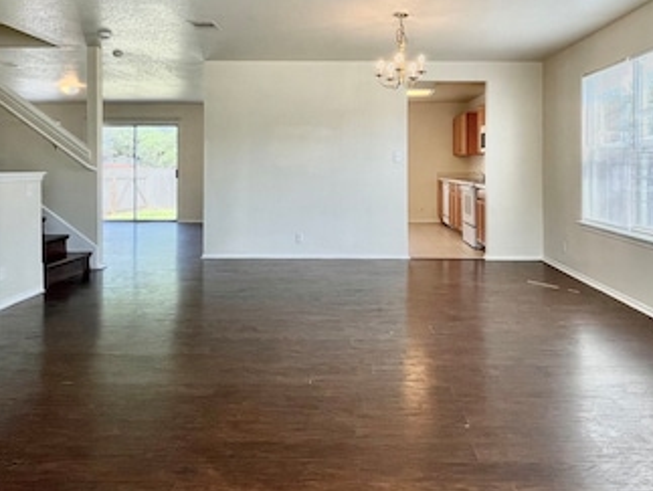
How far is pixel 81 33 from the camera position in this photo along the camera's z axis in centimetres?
579

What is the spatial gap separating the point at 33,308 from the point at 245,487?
11.8ft

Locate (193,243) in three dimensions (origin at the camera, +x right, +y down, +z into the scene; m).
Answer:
(-2.04, -0.09, 9.36)

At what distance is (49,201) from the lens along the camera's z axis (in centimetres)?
693

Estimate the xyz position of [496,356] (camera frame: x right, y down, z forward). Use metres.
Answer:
(1.07, 0.67, 3.79)

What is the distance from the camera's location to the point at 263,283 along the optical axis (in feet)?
20.1

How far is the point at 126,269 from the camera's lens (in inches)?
281

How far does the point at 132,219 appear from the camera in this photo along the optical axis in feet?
42.4

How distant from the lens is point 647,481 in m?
2.34

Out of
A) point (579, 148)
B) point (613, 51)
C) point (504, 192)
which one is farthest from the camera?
point (504, 192)

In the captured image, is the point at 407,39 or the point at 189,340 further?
the point at 407,39

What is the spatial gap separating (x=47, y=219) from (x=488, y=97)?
5479mm

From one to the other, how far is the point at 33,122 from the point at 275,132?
8.99ft

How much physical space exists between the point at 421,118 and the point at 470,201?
334cm

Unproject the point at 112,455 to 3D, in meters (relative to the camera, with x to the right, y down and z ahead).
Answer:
(-0.88, 0.85, 2.65)

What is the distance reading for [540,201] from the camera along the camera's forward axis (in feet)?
24.2

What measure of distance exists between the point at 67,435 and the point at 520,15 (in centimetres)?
442

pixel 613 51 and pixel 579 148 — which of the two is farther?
pixel 579 148

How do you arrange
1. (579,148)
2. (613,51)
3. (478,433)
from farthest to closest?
(579,148), (613,51), (478,433)

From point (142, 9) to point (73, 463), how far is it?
364cm

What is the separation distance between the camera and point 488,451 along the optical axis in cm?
260

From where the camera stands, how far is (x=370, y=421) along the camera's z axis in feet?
9.59

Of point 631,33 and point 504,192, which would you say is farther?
point 504,192
